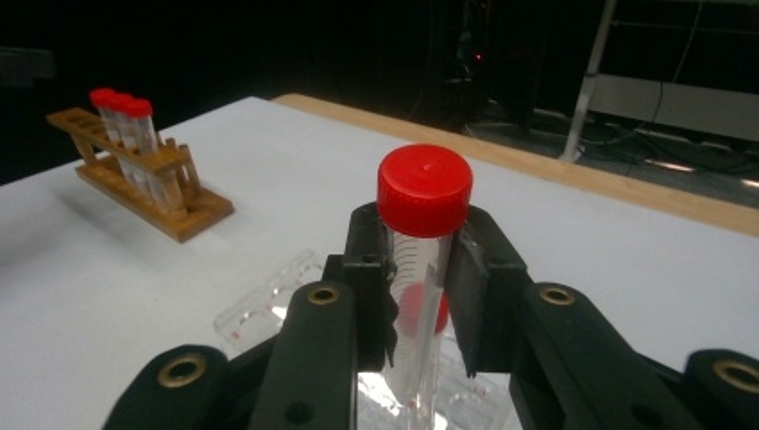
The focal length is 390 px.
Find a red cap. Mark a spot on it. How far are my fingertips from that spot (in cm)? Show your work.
Where the fingertips would meet: at (409, 237), depth ≈ 11.2 cm
Red cap: at (425, 172), depth ≈ 7.2 cm
Ahead = object depth - fingertip depth = 7.2 - 11.2 = -4.0 cm
Right of the fingertips ≈ 0.0 cm
Down from the fingertips ≈ -1.4 cm
Distance = √(ahead² + right² + down²) = √((-4.0)² + 0.0² + (-1.4)²) = 4.2 cm
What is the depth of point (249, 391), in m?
0.061
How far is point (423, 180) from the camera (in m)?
0.071
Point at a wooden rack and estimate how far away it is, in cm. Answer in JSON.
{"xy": [190, 210], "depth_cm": 41.0}
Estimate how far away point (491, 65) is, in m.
2.089
